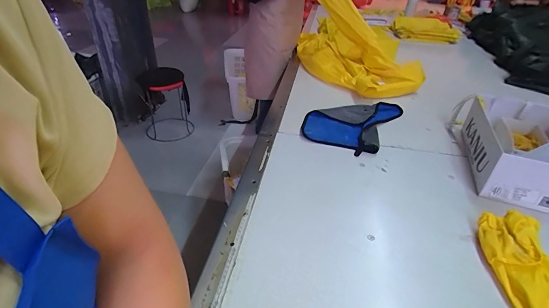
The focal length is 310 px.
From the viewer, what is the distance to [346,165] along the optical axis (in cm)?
82.9

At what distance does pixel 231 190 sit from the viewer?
1.375m

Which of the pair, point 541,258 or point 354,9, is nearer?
point 541,258

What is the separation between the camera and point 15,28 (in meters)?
0.165

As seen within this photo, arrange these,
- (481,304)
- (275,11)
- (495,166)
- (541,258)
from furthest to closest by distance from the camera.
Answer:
(275,11), (495,166), (541,258), (481,304)

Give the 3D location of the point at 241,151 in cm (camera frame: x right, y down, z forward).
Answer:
(-17.9, -1.4, 169.4)

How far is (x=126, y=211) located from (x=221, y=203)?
5.609 feet

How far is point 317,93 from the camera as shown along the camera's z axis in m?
1.280

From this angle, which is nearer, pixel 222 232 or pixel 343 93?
pixel 222 232

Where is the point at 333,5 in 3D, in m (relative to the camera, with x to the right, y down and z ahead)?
(0.228, -0.579, 1.220)

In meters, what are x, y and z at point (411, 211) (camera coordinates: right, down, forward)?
(0.316, 0.132, 0.719)

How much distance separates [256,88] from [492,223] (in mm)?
1079

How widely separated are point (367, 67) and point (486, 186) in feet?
2.414

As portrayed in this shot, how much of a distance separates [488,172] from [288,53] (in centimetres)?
99.4

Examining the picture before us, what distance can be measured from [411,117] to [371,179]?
47.0 centimetres

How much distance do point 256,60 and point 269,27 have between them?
0.528ft

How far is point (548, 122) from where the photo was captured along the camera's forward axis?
103.8 cm

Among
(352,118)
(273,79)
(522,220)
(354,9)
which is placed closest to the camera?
(522,220)

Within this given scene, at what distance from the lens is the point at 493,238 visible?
0.609 metres

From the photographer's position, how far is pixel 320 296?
49.7 cm

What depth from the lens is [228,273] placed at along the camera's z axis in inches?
20.45

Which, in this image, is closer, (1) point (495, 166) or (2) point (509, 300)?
(2) point (509, 300)

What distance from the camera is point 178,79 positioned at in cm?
230.2
